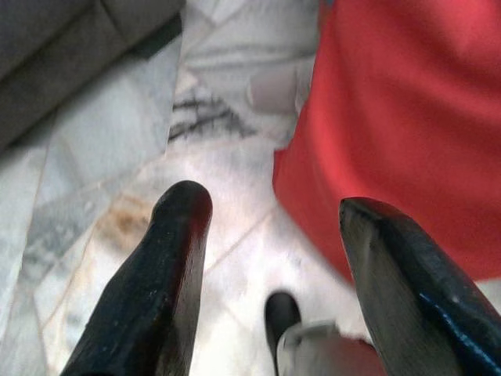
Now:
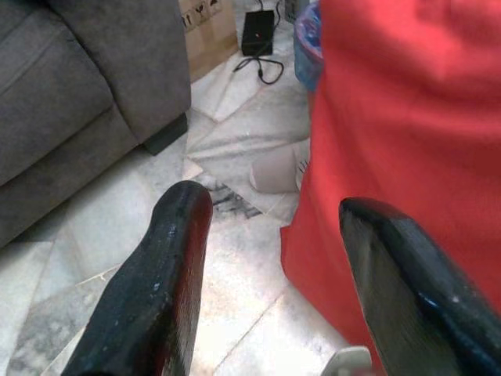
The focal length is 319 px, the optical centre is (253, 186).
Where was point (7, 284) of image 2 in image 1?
[8, 187]
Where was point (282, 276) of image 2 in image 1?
[273, 197]
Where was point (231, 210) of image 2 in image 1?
[226, 128]
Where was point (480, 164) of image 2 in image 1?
[478, 140]
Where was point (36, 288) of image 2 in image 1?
[37, 193]
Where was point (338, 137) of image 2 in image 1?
[342, 83]
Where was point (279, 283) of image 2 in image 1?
[269, 202]
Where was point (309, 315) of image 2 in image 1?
[294, 233]
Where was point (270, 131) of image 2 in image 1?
[273, 42]
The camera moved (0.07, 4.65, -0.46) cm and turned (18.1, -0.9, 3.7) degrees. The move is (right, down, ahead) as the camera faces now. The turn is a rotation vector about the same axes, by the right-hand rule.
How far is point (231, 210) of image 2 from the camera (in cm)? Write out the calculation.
Match in image 1: (226, 128)
Lens distortion: small
With the camera's turn undone = (226, 128) rotated by (-18.1, 0.9, -3.7) degrees = (231, 231)
Shift in y = 231 - 210 = 21 px
Pixels from centre = 231 - 186 = 45 px
Depth = (focal length · move down - pixels from centre · move ahead) / shift = (319 · 4.65 - 45 · (-0.46)) / 21 = (1483.35 - (-20.7)) / 21 = 1504.05 / 21 = 71.6 cm
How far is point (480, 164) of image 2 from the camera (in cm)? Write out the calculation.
Match in image 1: (478, 140)
Lens distortion: small
With the camera's turn undone = (478, 140) rotated by (-18.1, 0.9, -3.7) degrees = (485, 227)
Shift in y = 227 - 164 = 63 px
Pixels from centre = 227 - 186 = 41 px
Depth = (focal length · move down - pixels from centre · move ahead) / shift = (319 · 4.65 - 41 · (-0.46)) / 63 = (1483.35 - (-18.86)) / 63 = 1502.21 / 63 = 23.8 cm
